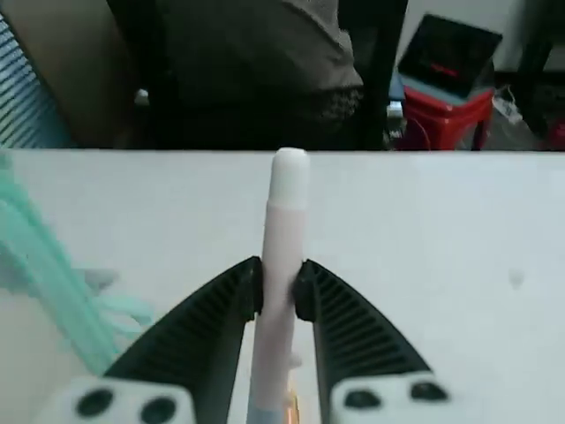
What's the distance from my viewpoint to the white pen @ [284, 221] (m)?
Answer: 0.130
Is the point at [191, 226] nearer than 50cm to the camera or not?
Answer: Yes.
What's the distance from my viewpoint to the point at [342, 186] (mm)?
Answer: 446
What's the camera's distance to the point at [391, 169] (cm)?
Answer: 47.8
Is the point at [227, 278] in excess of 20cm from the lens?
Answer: No.
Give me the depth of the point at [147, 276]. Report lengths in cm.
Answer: 34.3
